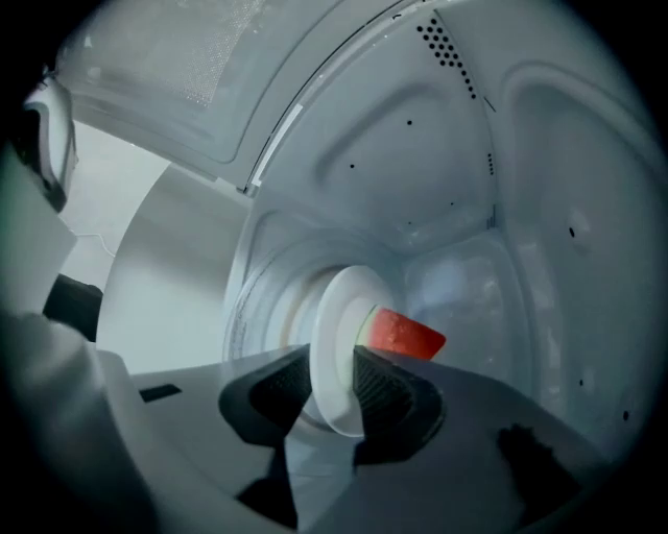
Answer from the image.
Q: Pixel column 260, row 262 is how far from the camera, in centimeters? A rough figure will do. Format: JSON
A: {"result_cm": 10}
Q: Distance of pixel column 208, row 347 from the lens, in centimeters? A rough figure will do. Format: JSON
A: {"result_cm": 9}
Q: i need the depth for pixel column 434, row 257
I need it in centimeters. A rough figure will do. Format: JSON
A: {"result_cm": 23}
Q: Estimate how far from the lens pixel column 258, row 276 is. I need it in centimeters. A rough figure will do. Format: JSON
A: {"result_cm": 10}
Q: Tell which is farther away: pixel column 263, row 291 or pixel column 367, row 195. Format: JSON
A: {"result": "pixel column 367, row 195"}
